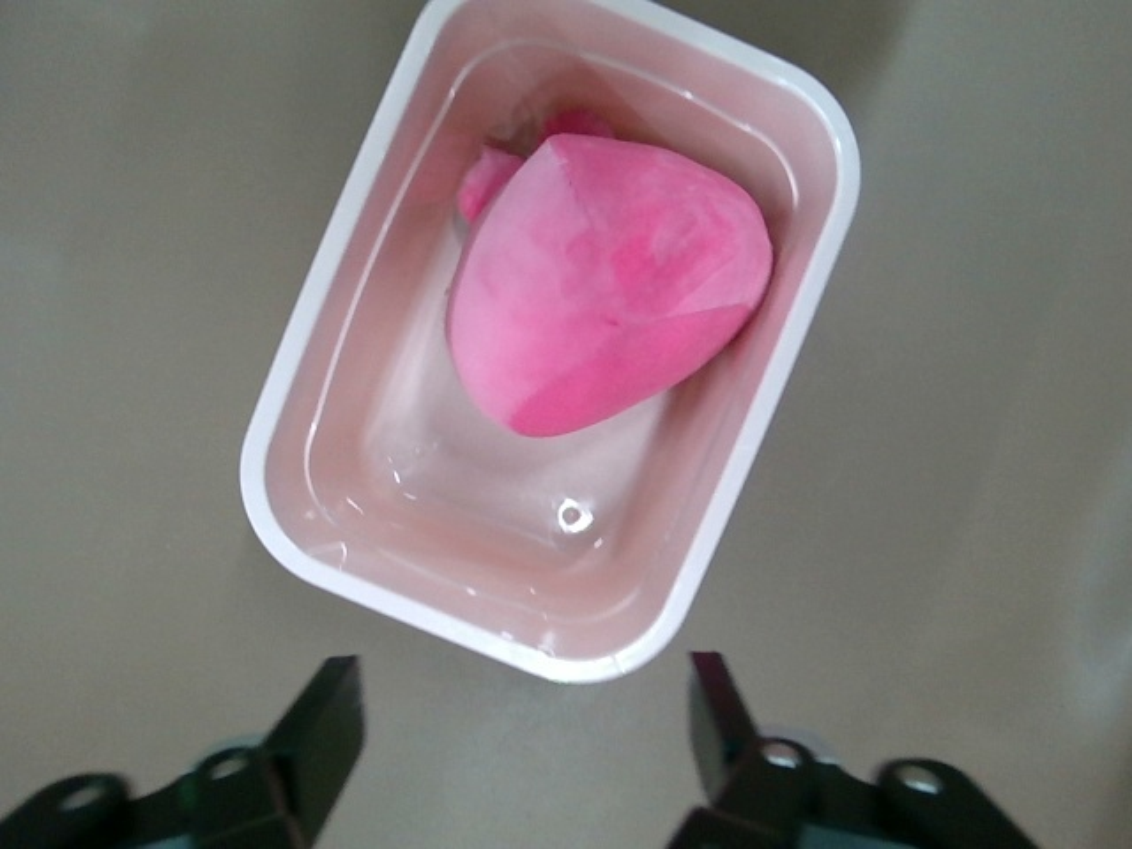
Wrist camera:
<question>Locate the hot-pink toy in 3D relative to the camera. Output x, y, z in millimeters, where the axes are x right, y down, z forward.</question>
<answer>(22, -82, 343)</answer>
